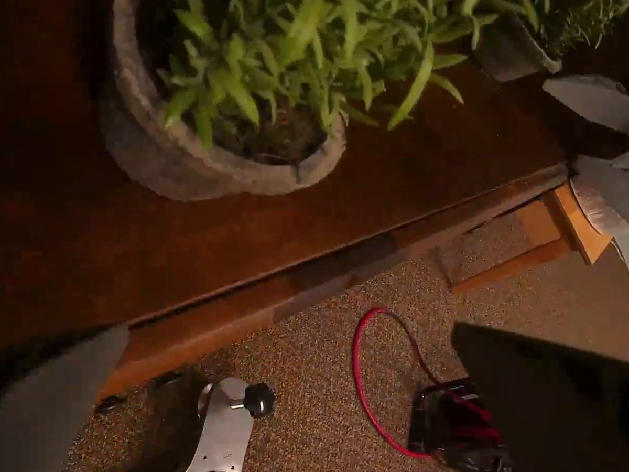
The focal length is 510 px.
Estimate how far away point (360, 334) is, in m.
1.303
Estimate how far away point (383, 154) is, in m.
0.323
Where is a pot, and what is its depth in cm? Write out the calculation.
Position in the image: (507, 49)
Opposite edges: (493, 77), (534, 38)
Size in pixels = √((534 − 493)² + (77 − 38)²) = 57 px
Actual size ≈ 5.4 cm
Distance from the camera = focal length × actual size ÷ size in pixels = 510 × 5.4 ÷ 57 = 48.3 cm
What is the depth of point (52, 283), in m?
0.166
